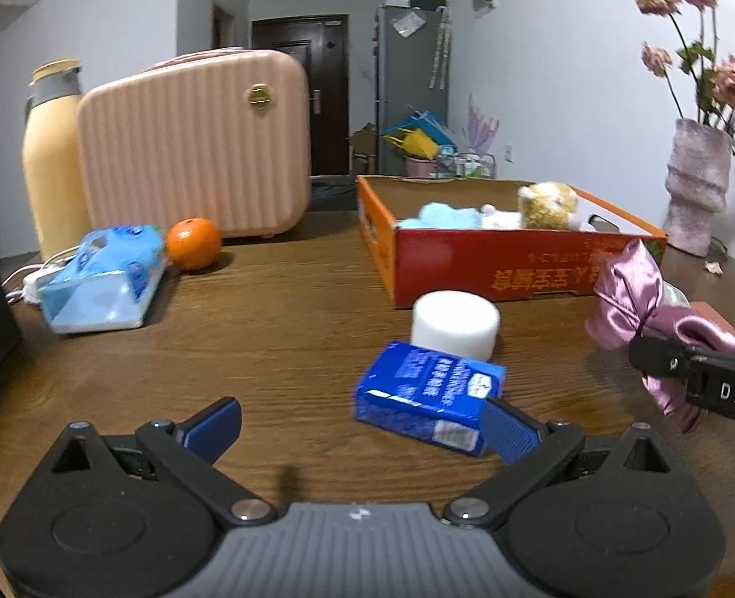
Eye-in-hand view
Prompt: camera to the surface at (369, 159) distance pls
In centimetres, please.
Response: 401.1 cm

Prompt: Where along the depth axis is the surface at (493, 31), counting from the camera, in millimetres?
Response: 1659 mm

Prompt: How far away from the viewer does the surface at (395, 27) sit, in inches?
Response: 92.9 in

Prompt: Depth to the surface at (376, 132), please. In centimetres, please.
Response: 292.3 cm

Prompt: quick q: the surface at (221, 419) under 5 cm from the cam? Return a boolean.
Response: False

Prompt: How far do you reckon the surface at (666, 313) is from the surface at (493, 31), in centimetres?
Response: 222.1 cm

